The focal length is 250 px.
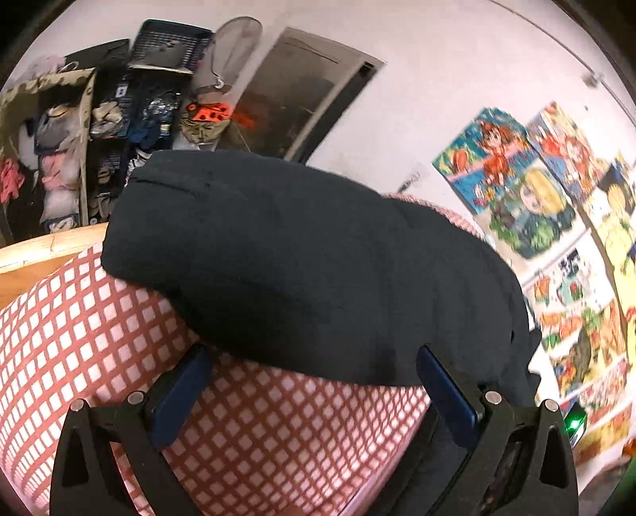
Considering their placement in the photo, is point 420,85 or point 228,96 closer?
point 420,85

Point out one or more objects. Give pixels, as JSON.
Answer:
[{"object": "cluttered shelf", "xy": [99, 119]}, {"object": "red-and-white checked bedsheet", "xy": [99, 337]}, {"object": "dark padded jacket", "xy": [302, 262]}]

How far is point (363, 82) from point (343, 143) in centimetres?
32.3

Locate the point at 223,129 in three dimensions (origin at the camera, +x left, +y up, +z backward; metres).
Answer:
(0.654, 1.051, -1.439)

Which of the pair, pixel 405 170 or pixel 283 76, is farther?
pixel 283 76

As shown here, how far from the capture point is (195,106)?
4.108 feet

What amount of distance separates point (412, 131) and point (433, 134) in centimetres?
9.0

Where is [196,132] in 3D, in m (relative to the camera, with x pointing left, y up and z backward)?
(0.815, 1.001, -1.340)

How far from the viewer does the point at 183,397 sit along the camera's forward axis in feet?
0.25

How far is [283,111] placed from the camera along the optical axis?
1.07 m

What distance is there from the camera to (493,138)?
0.57 metres

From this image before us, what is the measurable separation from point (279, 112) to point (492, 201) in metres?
1.11

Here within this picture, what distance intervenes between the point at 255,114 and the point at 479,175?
4.228 feet

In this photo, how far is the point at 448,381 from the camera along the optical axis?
0.254 ft

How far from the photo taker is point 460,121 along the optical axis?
631mm

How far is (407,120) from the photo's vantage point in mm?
766

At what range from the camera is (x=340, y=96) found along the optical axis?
0.88 metres

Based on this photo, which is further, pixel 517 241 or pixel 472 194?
pixel 472 194
